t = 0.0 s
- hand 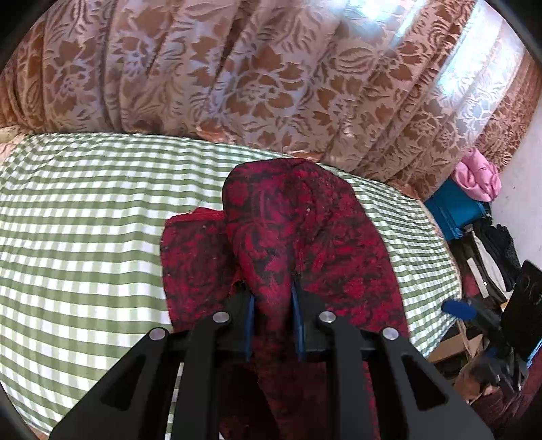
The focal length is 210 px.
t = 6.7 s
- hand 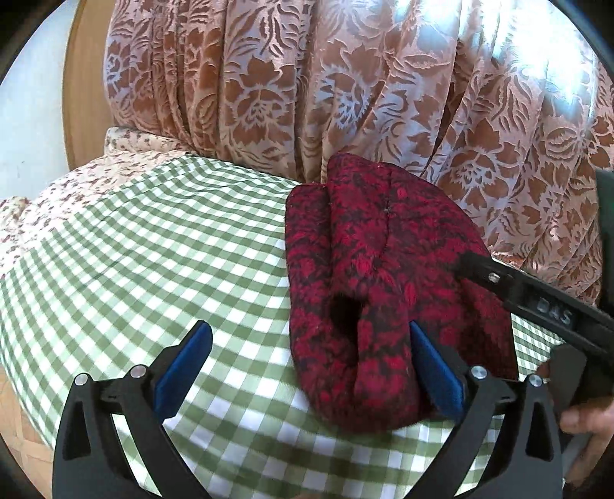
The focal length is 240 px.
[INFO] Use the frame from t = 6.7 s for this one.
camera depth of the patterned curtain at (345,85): 29.6 centimetres
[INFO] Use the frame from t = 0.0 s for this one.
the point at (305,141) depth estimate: 54.7 centimetres
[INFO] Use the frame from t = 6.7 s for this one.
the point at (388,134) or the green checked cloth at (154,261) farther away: The point at (388,134)
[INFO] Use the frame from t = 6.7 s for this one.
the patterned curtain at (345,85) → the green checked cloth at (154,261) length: 37.1 centimetres
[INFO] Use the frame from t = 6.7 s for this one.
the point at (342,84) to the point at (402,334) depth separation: 20.0 centimetres
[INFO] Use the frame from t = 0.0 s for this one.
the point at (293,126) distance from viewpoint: 51.1 centimetres
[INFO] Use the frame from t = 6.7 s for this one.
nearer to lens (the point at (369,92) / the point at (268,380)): The point at (268,380)
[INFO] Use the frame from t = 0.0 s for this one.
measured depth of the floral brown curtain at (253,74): 35.3 centimetres
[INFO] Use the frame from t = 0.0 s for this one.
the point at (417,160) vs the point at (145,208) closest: The point at (145,208)
